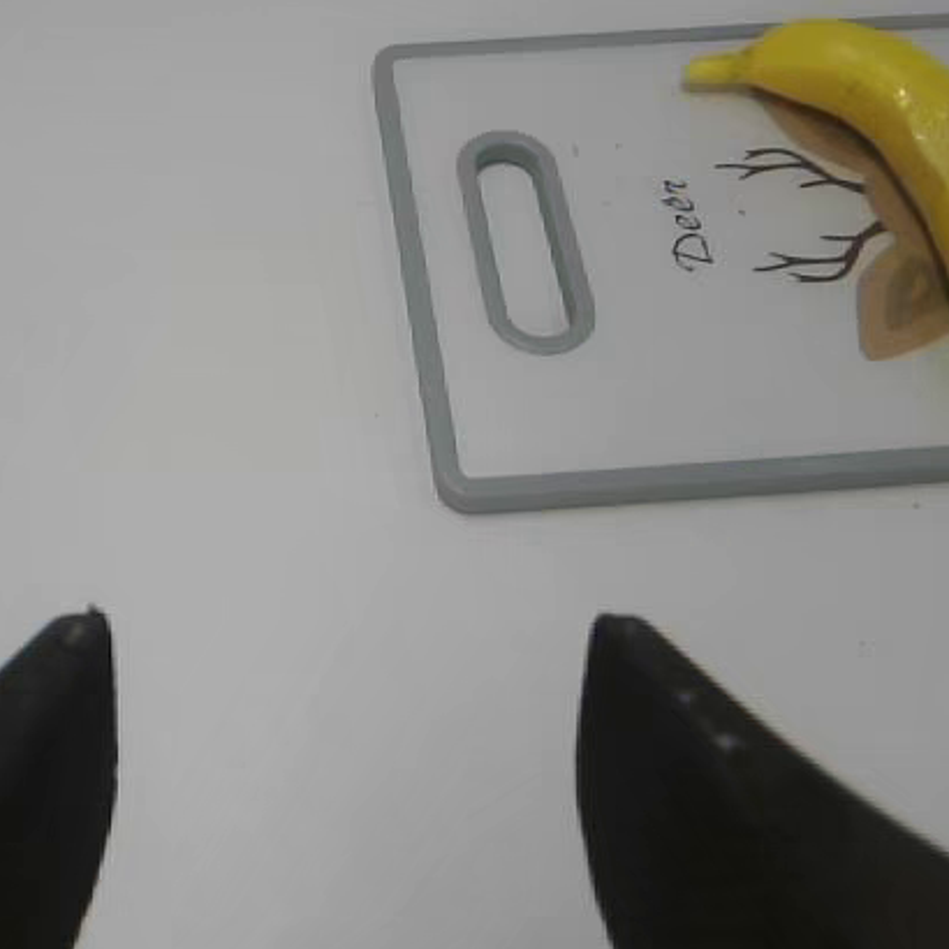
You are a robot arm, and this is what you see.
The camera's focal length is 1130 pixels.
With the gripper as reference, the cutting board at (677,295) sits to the right.
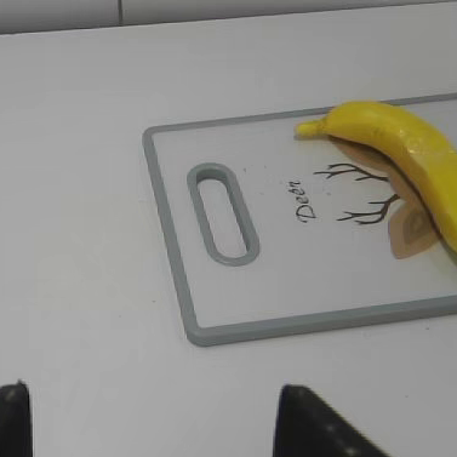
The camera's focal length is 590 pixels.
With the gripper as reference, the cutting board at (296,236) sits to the right.
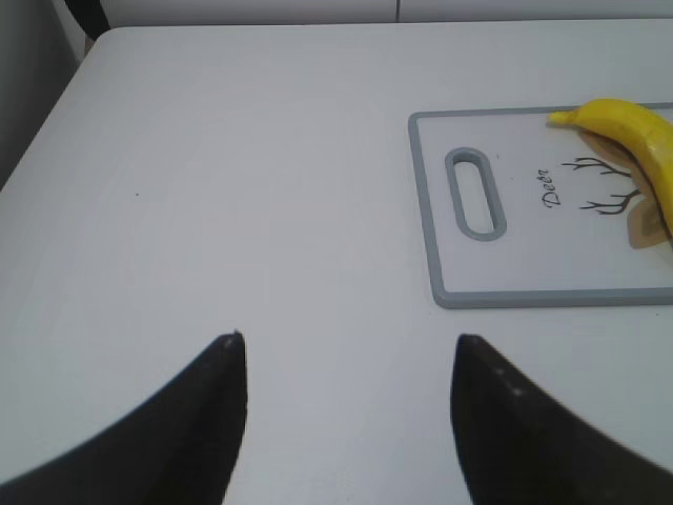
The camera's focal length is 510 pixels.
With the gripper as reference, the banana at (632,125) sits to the right.
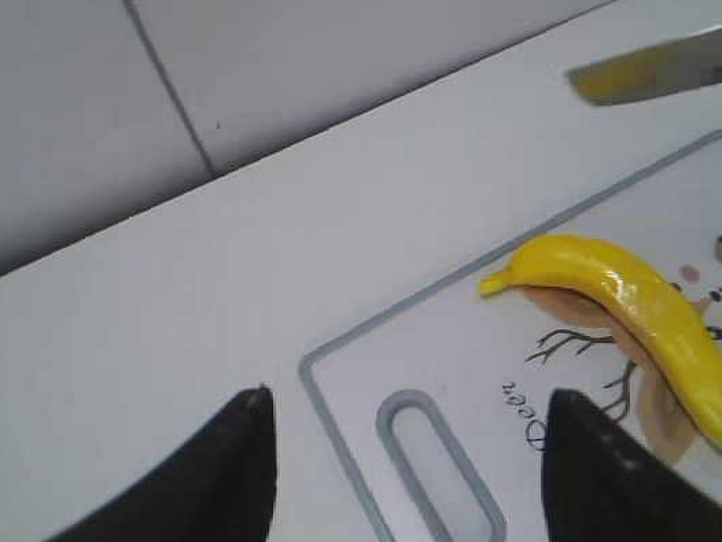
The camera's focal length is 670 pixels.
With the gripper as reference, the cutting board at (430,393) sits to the right.
